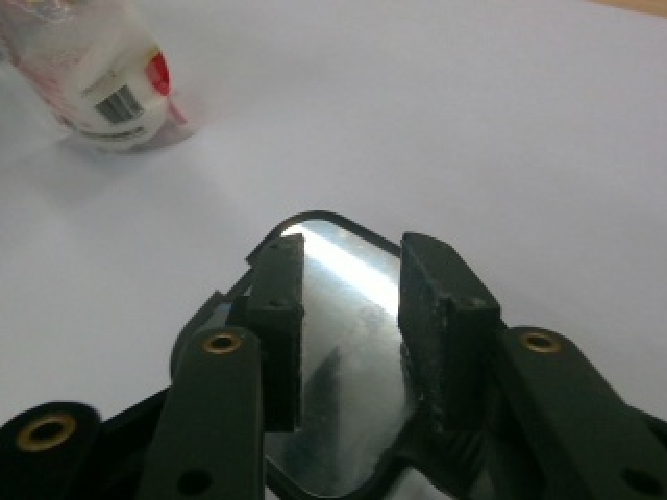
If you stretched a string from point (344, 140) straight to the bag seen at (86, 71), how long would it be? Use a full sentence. Taking depth into account, point (344, 140) and the bag seen at (86, 71) are 16.0 centimeters apart.
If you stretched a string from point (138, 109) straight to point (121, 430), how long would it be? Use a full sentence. Taking depth into account, point (138, 109) and point (121, 430) are 26.7 centimeters apart.
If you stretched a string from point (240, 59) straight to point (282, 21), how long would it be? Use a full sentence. Taking depth into account, point (240, 59) and point (282, 21) are 5.4 centimeters apart.
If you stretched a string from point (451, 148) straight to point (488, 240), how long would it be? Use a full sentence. Taking depth into account, point (451, 148) and point (488, 240) are 6.8 centimeters apart.
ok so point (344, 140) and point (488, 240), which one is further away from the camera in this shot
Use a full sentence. Looking at point (344, 140) and point (488, 240), the one further back is point (344, 140).
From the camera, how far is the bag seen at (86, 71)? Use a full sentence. The distance from the camera to the bag seen at (86, 71) is 26.0 centimeters.
